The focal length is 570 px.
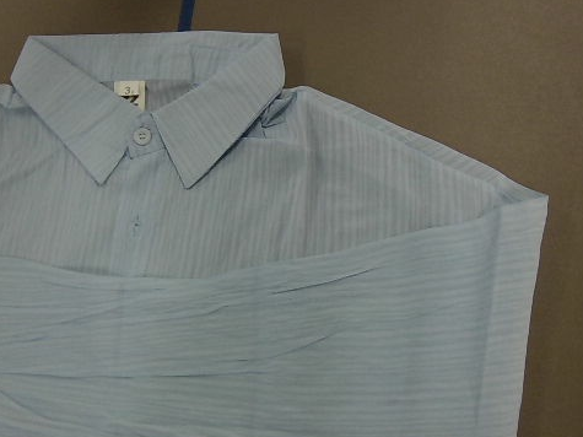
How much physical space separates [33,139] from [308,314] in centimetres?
24.8

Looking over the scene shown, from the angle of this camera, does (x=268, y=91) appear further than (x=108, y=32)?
No

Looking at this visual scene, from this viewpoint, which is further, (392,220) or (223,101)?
(223,101)

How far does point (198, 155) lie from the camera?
40.2cm

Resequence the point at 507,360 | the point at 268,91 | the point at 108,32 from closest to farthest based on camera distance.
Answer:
the point at 507,360, the point at 268,91, the point at 108,32

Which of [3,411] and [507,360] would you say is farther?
[3,411]

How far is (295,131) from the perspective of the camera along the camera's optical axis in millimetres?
394

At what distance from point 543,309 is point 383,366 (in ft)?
0.337

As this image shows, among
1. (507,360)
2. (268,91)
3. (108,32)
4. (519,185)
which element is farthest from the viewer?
(108,32)

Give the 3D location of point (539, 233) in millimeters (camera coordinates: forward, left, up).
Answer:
(348, -149, -9)

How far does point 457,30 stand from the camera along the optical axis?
403 millimetres

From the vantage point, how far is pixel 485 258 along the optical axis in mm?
354

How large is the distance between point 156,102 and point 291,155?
0.113m

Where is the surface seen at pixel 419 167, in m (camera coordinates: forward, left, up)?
(0.381, -0.085, 0.034)

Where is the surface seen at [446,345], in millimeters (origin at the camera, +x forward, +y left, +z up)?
(349, -94, -78)

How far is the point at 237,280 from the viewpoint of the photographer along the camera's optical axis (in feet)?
1.244

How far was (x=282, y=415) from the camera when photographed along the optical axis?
352 millimetres

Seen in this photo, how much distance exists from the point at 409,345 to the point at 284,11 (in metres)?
0.255

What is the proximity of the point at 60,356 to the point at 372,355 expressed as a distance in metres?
0.210

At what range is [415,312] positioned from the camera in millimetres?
358

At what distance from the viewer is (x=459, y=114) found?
388 mm

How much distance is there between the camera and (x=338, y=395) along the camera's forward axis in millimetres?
352

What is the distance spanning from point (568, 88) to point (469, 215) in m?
0.109
